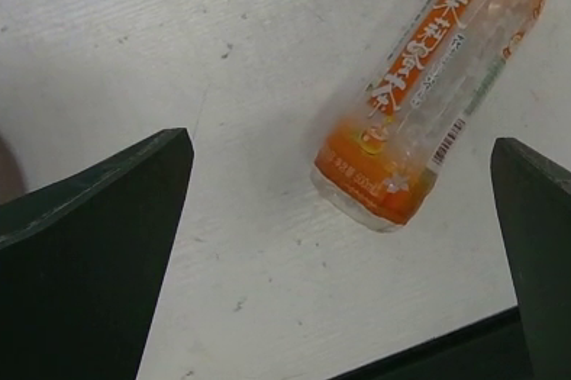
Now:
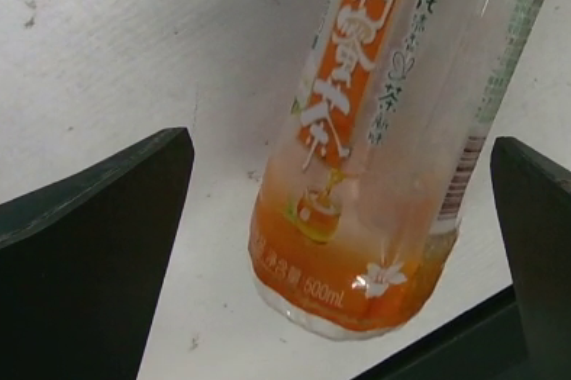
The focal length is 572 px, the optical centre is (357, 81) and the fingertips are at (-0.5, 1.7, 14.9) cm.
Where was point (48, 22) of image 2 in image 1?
[234, 58]
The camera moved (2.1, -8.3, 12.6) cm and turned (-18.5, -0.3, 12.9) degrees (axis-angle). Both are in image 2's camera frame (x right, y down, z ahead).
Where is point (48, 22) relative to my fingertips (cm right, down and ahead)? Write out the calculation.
In image 1: (234, 58)
Lens distortion: small
Corrected for the turn = (234, 58) rotated by (18.5, 0.3, -12.9) degrees = (206, -104)
Parallax in x = 206 - 48 = 158 px
Pixels from centre = 206 - 357 = -151 px
Depth = (focal length * move right - pixels from centre * move ahead) / parallax = (572 * 2.1 - (-151) * 12.6) / 158 = (1201.2 - (-1902.6)) / 158 = 3103.8 / 158 = 19.6 cm
Right of the camera = (x - centre x) * depth / focal length = (48 - 357) * 19.6 / 572 = -10.6 cm
Down from the camera = (y - centre y) * depth / focal length = (22 - 81) * 19.6 / 572 = -2.0 cm
From the fingertips = (right, down, depth) - fingertips = (-10.6, -2.0, 19.6) - (-0.5, 1.7, 14.9) = (-10.1, -3.7, 4.7) cm
Would the fingertips close on that exact spot? no
